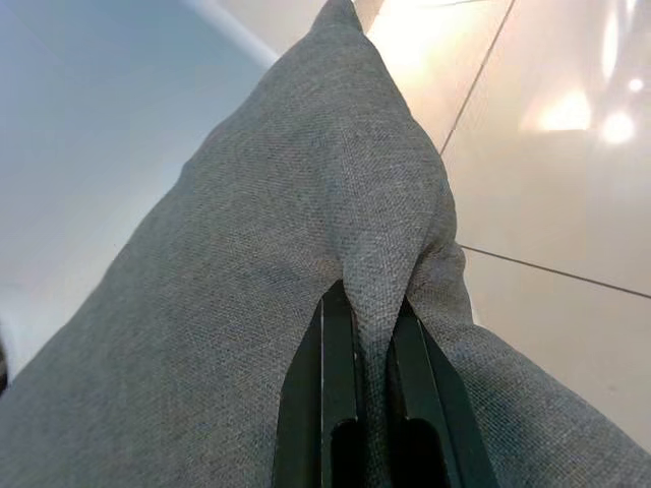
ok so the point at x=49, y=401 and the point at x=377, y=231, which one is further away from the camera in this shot point at x=49, y=401
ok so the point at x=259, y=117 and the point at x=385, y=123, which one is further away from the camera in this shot point at x=259, y=117
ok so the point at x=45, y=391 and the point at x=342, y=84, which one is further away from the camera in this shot point at x=45, y=391
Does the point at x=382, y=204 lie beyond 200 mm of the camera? No.
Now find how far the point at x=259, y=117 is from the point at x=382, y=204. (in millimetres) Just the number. 81
